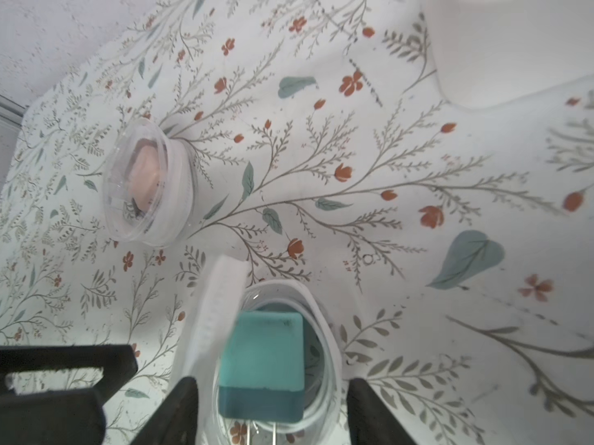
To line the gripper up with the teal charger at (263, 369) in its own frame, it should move 0.005 metres to the left and 0.024 metres down.
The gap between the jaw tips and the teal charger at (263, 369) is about 0.039 metres.
